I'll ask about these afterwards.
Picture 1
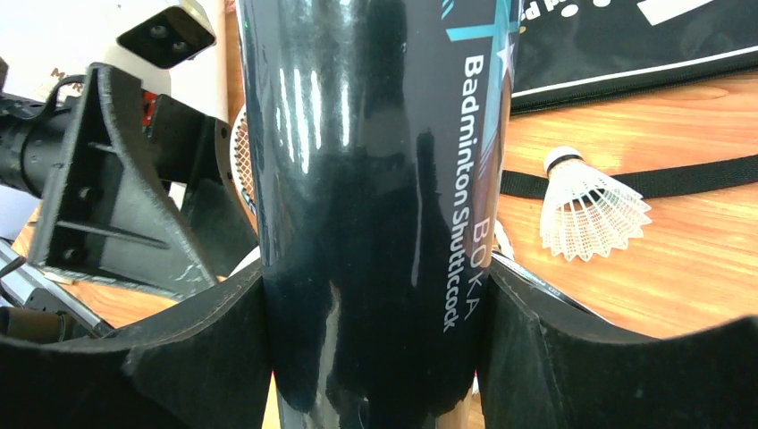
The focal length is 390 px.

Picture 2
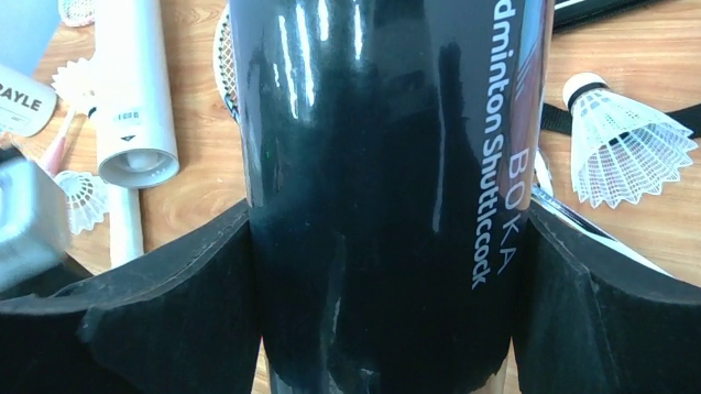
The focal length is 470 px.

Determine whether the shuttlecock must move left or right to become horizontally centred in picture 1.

left

